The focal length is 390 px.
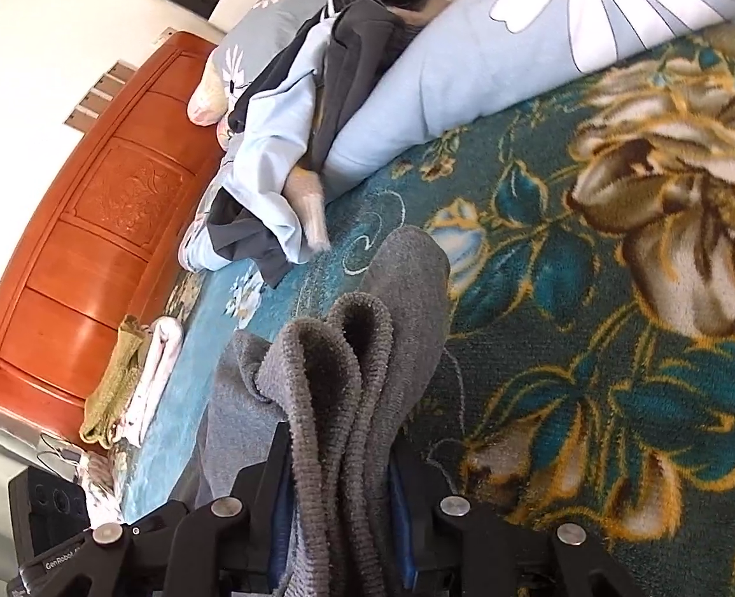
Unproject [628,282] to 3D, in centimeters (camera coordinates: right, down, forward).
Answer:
(11.2, -0.9, 14.0)

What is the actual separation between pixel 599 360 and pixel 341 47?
33.8 centimetres

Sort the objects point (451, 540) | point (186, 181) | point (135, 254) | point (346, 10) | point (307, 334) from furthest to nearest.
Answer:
1. point (186, 181)
2. point (135, 254)
3. point (346, 10)
4. point (307, 334)
5. point (451, 540)

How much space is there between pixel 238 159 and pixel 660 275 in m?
0.414

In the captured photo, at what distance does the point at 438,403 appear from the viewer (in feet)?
0.630

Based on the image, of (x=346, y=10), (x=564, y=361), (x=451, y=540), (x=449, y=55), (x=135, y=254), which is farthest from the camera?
(x=135, y=254)

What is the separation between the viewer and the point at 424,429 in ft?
0.626

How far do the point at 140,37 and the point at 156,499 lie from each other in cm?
196.8

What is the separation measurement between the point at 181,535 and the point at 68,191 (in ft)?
4.816

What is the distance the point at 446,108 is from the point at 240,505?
0.302m

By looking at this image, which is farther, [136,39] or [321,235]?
[136,39]

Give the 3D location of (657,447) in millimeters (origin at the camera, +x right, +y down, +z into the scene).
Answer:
(103, 48, 101)

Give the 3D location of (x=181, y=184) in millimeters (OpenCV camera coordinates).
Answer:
(-671, -434, 1280)

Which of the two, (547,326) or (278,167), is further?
(278,167)

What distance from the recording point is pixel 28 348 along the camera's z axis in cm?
89.7

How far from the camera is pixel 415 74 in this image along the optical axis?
0.277 meters

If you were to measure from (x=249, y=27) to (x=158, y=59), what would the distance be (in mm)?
735

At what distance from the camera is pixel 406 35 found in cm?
30.0

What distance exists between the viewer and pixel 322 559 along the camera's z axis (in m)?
0.074

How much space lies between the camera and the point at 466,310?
20.9 centimetres

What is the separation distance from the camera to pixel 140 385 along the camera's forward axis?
708 millimetres

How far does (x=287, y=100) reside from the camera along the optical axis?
0.359 m

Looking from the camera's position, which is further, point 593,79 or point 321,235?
point 321,235
